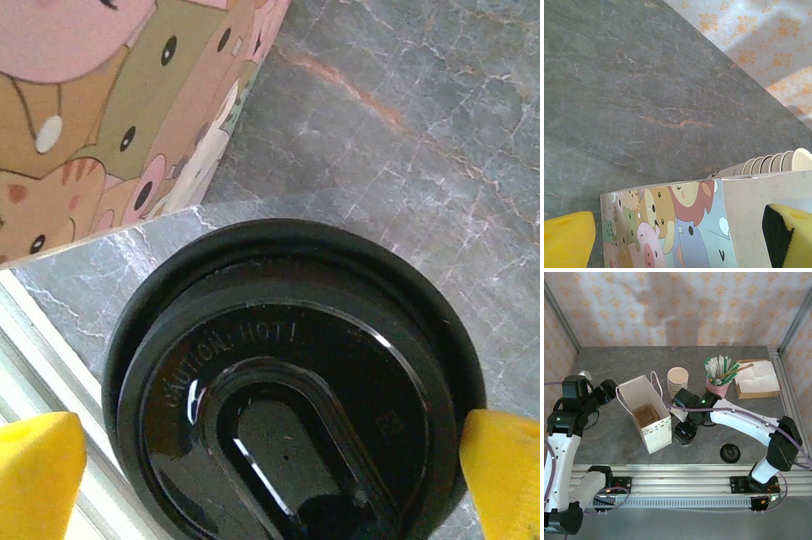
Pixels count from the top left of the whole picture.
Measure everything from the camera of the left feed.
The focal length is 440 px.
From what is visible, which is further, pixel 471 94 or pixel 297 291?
pixel 471 94

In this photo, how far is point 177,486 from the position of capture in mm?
102

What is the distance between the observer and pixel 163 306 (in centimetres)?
10.1

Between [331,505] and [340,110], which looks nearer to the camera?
[331,505]

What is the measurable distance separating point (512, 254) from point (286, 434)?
0.516ft

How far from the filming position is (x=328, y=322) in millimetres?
85

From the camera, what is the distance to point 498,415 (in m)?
0.086

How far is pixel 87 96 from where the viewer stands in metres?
0.068

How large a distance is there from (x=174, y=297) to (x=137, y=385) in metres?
0.020

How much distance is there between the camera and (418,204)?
19.7 cm

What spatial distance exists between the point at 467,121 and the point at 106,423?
181 mm

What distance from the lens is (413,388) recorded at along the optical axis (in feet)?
0.283

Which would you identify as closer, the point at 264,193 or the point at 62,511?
the point at 62,511

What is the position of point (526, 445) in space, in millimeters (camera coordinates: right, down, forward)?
(43, 29, 73)

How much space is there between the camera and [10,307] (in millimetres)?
221

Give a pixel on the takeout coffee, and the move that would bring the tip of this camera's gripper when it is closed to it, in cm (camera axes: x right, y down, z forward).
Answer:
(288, 395), offset (0.3, -0.9, -0.5)

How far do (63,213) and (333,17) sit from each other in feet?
0.513

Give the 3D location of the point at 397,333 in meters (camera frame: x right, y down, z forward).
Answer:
(0.024, 0.012, 0.083)
